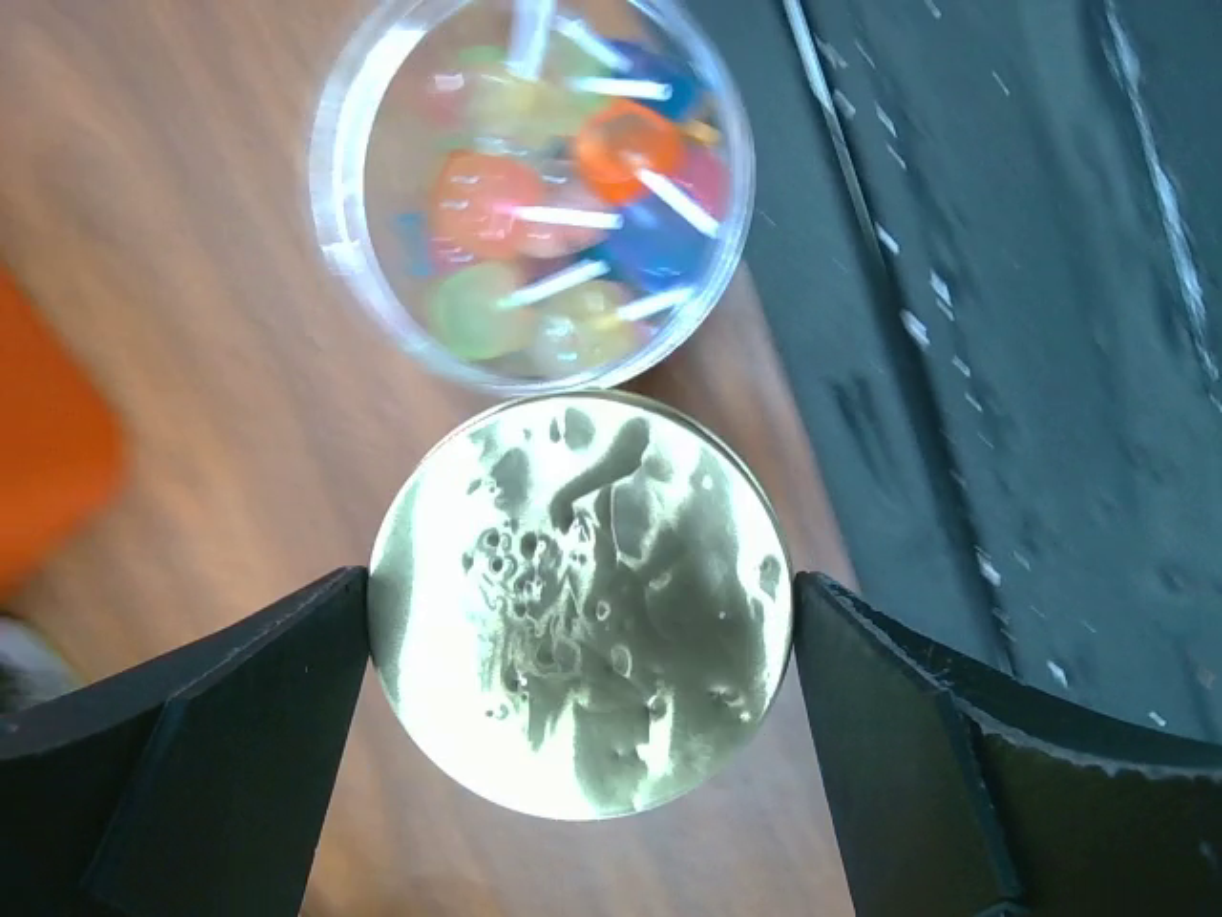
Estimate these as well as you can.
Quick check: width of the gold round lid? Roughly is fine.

For the gold round lid, the width is 75 millimetres.

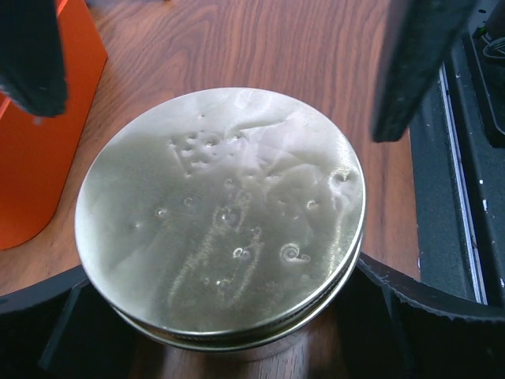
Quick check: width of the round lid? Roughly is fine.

For the round lid, the width is 78 millimetres.

